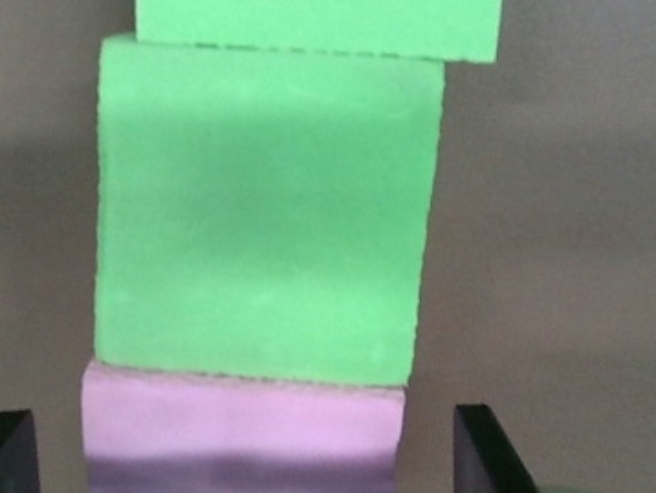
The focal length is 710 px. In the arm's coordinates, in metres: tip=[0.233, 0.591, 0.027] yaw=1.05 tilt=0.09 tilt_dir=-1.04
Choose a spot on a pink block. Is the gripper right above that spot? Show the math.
Pink block: pixel (240, 488)
Where the gripper would land: (249, 416)
Gap right in the image ≈ 0.000 m
Gap up in the image ≈ -0.004 m
Image right, in the arm's axes = (cos(yaw), sin(yaw)) = (cos(1.05), sin(1.05)) = (0.498, 0.867)
Image up, in the arm's axes = (-sin(yaw), cos(yaw)) = (-0.867, 0.498)
Move = gap right × image right + gap up × image up = 0.000 × (0.498, 0.867) + (-0.004) × (-0.867, 0.498) = (0.003, -0.002) m
New position = tip + move = (0.233, 0.591) + (0.003, -0.002) = (0.236, 0.589) m
Length of the move = √(0.003² + (-0.002)²) = 0.004 m
Lined up (within 0.02 m)? 0.004 < 0.02, so yes
